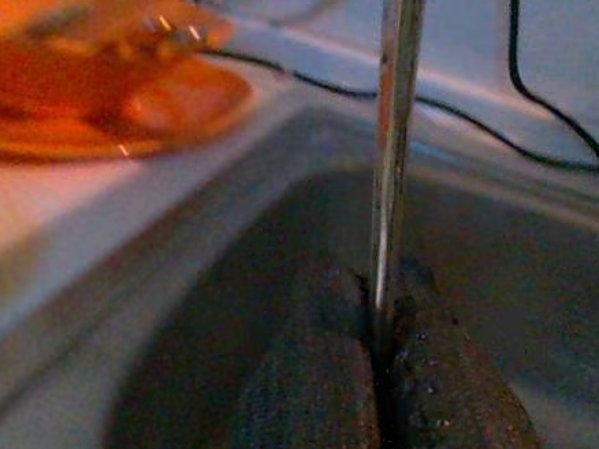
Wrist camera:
[request] Distance of the surface at (451, 119) from the lens in centimeters?
[reply] about 44.8 cm
[request] is the surface at (371, 363) more distant from the lens than the surface at (170, 349)
(yes/no)
[reply] no
[request] What distance is the surface at (22, 444) from the camera at in centimeters?
[reply] about 14.2 cm
[request] Is the surface at (267, 393) in excess of 4 cm from the lens? (yes/no)
[reply] yes
[request] Of the surface at (540, 207) and the surface at (415, 399), which one is farther from the camera?
[reply] the surface at (540, 207)
